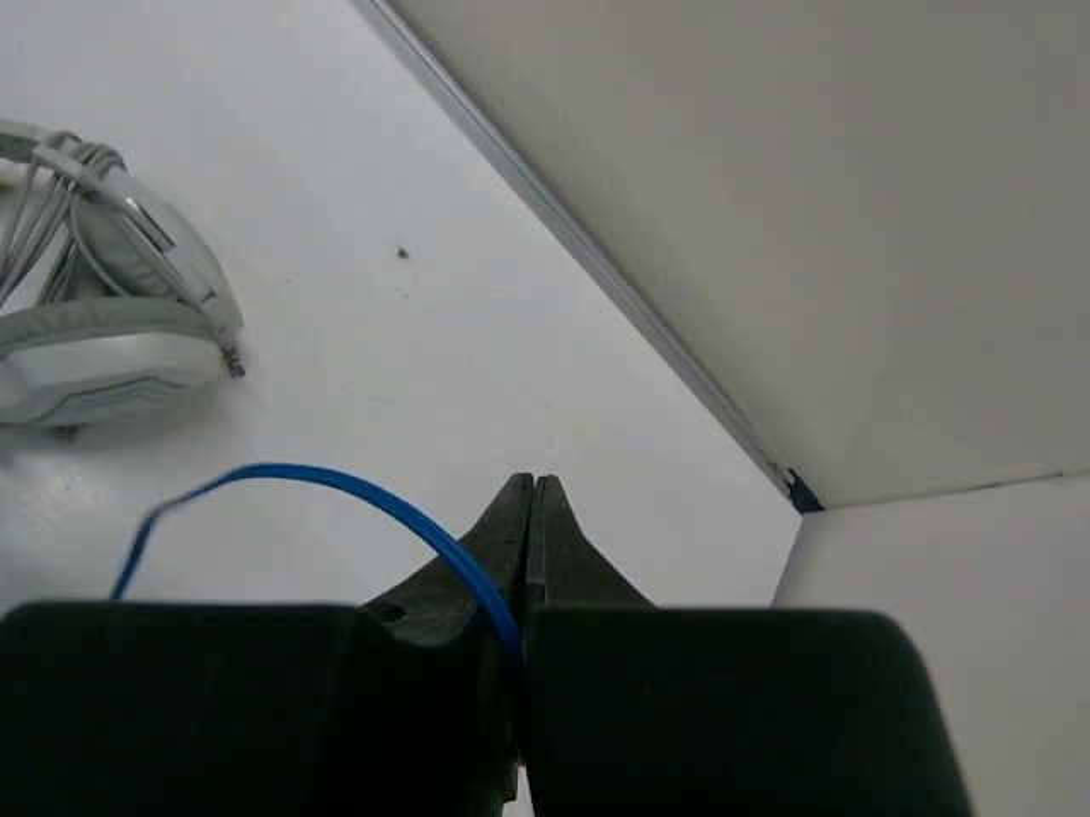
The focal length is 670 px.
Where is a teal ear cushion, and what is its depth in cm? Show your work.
Location: (99, 234)
Edge pixels: (77, 200), (148, 295)
Apparent size = √((148 − 77)² + (295 − 200)²) = 119 px
Actual size ≈ 6.4 cm
Depth = focal length × actual size ÷ apparent size = 670 × 6.4 ÷ 119 = 36.0 cm
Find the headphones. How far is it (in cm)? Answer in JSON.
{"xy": [133, 319], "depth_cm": 34.6}
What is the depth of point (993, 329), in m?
0.550
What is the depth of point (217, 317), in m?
0.403
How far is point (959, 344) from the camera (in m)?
0.576
